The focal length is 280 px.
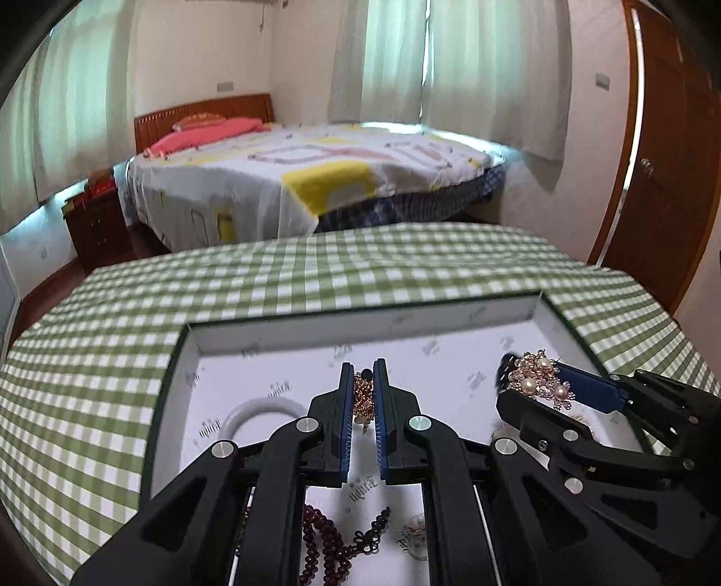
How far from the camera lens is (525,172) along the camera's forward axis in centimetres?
127.7

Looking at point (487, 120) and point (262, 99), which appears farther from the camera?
point (262, 99)

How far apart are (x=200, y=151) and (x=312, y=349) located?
1.43 m

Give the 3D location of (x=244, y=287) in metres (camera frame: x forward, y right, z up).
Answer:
(0.284, -0.131, 0.016)

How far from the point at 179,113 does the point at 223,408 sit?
2477 mm

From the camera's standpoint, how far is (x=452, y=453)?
6.4 cm

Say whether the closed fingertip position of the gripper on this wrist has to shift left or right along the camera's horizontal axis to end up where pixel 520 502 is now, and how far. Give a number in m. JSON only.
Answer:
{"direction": "right", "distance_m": 0.036}

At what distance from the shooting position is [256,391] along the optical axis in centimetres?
18.3

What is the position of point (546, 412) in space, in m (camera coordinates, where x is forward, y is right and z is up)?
(0.096, 0.081, -0.049)

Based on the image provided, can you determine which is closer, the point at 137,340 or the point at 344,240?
the point at 137,340

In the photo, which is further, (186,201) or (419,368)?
(186,201)

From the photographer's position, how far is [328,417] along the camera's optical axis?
85mm

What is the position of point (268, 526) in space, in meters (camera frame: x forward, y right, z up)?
(0.041, -0.020, -0.047)

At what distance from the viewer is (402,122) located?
1.48 m

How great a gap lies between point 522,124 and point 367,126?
1.04 m

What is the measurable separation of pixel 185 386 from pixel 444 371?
199 mm

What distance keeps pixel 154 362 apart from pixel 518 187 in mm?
1756

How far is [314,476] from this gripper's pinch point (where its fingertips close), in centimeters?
6.8

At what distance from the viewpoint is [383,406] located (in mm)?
89

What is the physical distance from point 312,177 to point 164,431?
43.6 cm

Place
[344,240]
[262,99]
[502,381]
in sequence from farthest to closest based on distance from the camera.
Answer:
[262,99]
[344,240]
[502,381]

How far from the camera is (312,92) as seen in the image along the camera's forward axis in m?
1.81

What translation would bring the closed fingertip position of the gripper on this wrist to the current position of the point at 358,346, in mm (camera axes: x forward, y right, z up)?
(92, -5, -2)

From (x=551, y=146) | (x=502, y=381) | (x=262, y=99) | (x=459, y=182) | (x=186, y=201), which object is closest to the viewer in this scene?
(x=502, y=381)

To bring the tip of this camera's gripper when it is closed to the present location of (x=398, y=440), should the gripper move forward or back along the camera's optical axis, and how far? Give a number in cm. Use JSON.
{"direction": "back", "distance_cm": 5.6}

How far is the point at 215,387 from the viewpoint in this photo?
0.18 metres

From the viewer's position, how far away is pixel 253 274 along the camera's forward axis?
12.10 inches
